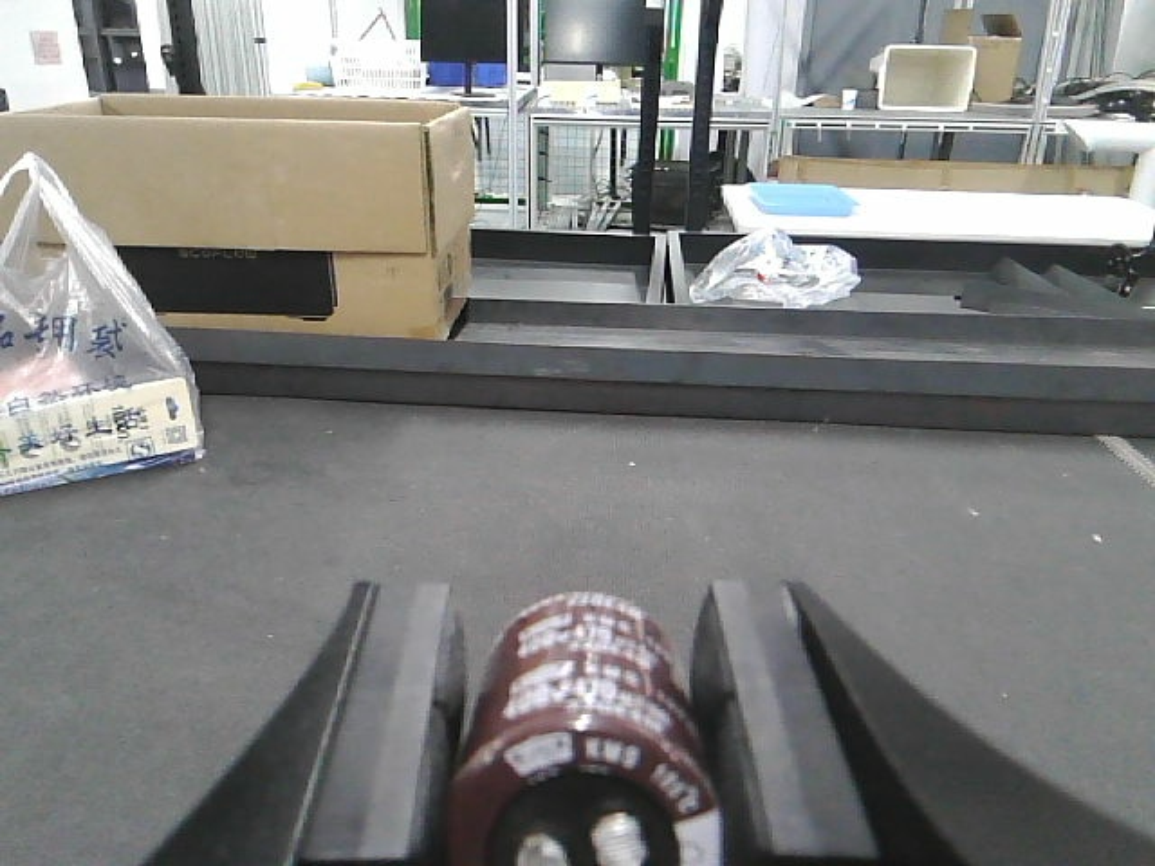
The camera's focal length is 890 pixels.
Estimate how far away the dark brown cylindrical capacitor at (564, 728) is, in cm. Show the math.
Physical size: about 2.5 cm
Opposite edges: (470, 728), (697, 728)
Apparent size = 697 - 470 = 227 px
Distance from the camera = focal length * physical size / apparent size = 890 * 2.5 / 227 = 9.8 cm
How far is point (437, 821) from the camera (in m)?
0.082
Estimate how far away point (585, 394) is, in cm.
92.1
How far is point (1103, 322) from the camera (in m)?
1.064
